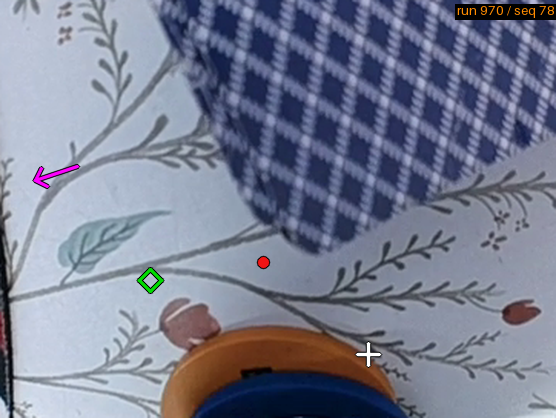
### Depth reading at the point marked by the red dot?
Somewhere near 8.8 cm.

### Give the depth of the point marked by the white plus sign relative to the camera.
Depth: 9.4 cm.

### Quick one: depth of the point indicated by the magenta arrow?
I'd say 8.5 cm.

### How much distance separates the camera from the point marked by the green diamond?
9.1 cm, roughly.

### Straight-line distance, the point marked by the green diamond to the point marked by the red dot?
2.1 cm

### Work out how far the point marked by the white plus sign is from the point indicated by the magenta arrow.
About 6.8 cm.

